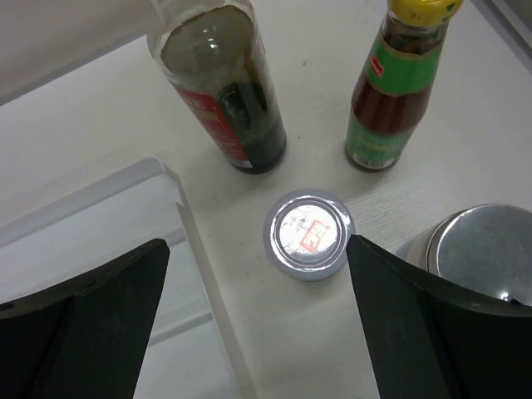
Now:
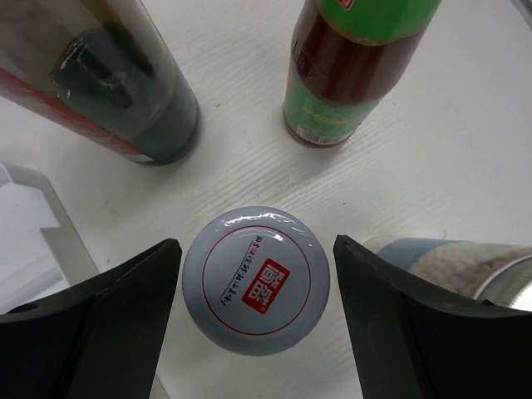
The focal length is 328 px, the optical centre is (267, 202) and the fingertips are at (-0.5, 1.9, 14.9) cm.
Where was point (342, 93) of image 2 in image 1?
[381, 126]
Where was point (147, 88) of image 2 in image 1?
[261, 119]
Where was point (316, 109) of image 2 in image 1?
[365, 137]
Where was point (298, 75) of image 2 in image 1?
[355, 115]
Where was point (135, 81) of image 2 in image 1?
[256, 114]
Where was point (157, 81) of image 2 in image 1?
[268, 115]
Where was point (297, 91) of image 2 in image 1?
[353, 127]
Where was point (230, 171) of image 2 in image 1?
[302, 183]
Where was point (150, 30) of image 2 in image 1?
[271, 87]
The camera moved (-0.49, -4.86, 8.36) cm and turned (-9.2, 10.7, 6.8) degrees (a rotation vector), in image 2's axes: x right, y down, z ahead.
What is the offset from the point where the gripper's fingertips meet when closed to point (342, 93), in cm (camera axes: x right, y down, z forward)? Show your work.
Match in image 1: (381, 126)
Lens distortion: small
Without the rotation = (381, 126) rotated by (9.2, -10.7, -6.8) degrees = (307, 63)
Shift in x = 307 - 342 = -35 px
Pixels from centre = 307 - 267 = 40 px
Depth = (focal length × move right - pixels from centre × move ahead) / shift = (328 × (-0.49) - 40 × 8.36) / (-35) = (-160.72 - 334.4) / (-35) = -495.12 / (-35) = 14.1 cm
Right of the camera = (x - centre x) × depth / focal length = (342 - 267) × 14.1 / 328 = 3.2 cm
Down from the camera = (y - centre y) × depth / focal length = (93 - 202) × 14.1 / 328 = -4.7 cm
Offset = (right, down, depth) - fingertips = (3.2, -4.7, 14.1) - (-0.5, 1.9, 14.9) = (3.7, -6.6, -0.8) cm
If I closed now, would that point be between the fingertips? no
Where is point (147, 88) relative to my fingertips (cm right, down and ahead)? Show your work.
Match in image 1: (261, 119)
Lens distortion: small
Without the rotation = (261, 119) rotated by (9.2, -10.7, -6.8) degrees = (183, 62)
Shift in x = 183 - 147 = 36 px
Pixels from centre = 183 - 267 = -84 px
Depth = (focal length × move right - pixels from centre × move ahead) / shift = (328 × (-0.49) - (-84) × 8.36) / 36 = (-160.72 - (-702.24)) / 36 = 541.52 / 36 = 15.0 cm
Right of the camera = (x - centre x) × depth / focal length = (147 - 267) × 15.0 / 328 = -5.5 cm
Down from the camera = (y - centre y) × depth / focal length = (88 - 202) × 15.0 / 328 = -5.2 cm
Offset = (right, down, depth) - fingertips = (-5.5, -5.2, 15.0) - (-0.5, 1.9, 14.9) = (-5.0, -7.1, 0.1) cm
If I closed now, would that point be between the fingertips? no
